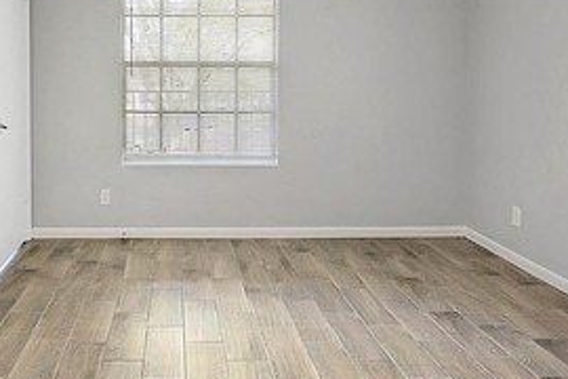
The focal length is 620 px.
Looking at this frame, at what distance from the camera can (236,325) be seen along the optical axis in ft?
10.4

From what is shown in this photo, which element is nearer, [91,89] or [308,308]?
[308,308]

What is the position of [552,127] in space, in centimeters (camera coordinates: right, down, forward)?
(159, -39, 387)

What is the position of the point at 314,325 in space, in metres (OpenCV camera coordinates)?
(0.14, 0.66, 3.21)

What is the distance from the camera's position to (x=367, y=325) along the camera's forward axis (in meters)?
3.24

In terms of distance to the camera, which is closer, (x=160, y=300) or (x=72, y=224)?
(x=160, y=300)

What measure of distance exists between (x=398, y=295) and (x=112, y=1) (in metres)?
2.83

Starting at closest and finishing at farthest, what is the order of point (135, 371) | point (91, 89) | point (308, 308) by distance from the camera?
point (135, 371) < point (308, 308) < point (91, 89)

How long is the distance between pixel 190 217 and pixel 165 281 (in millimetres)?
1014

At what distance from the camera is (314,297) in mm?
3600

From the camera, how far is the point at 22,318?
10.2ft

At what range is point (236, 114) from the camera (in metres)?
4.74

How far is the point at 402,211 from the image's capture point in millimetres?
4952

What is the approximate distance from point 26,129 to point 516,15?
346 centimetres

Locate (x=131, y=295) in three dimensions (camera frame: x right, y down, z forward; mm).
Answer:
(-862, 581, 3498)

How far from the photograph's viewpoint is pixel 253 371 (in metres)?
2.68

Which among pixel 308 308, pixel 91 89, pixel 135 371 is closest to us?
pixel 135 371

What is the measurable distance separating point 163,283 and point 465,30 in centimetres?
295

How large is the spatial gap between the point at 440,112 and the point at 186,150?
197 centimetres

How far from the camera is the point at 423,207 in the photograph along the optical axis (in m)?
4.97

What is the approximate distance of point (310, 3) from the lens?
181 inches

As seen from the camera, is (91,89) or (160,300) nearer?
(160,300)

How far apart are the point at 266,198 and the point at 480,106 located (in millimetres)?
1734
